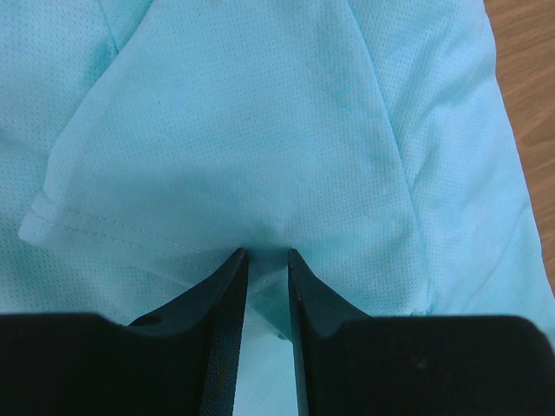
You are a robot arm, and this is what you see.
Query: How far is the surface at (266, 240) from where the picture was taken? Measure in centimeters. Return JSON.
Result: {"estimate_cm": 14.7}
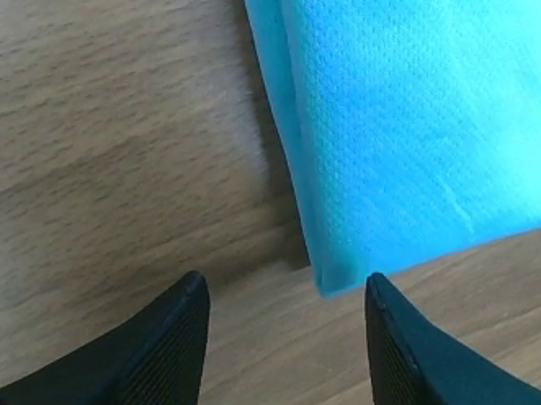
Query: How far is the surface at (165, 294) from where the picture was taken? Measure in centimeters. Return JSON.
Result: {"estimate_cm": 12.9}
